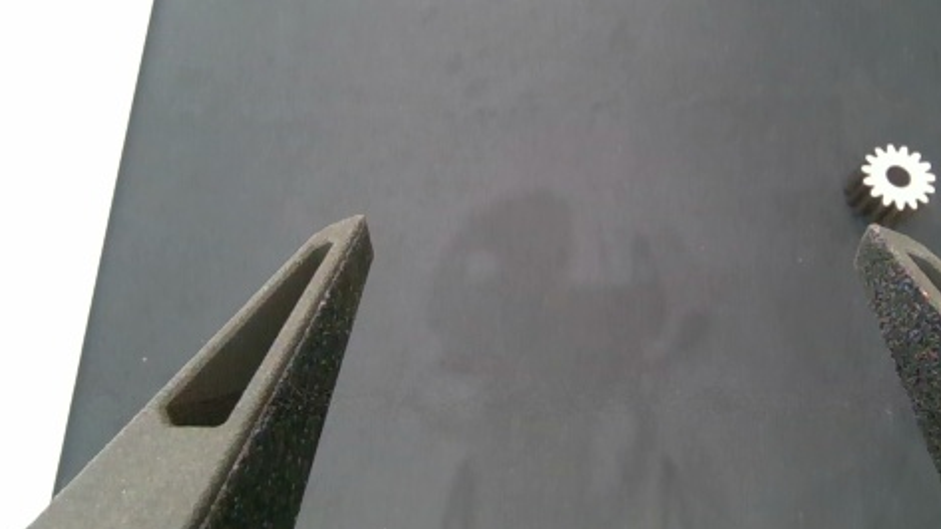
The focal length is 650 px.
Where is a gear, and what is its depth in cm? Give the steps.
Position in the image: (890, 189)
Edge pixels: (868, 216), (917, 154)
Apparent size = sqrt((917 - 868)^2 + (216 - 154)^2) = 79 px
Real size: about 4.5 cm
Distance = focal length * real size / apparent size = 650 * 4.5 / 79 = 37.0 cm
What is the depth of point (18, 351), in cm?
35.7
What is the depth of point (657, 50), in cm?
43.7
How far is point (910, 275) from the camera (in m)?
0.107
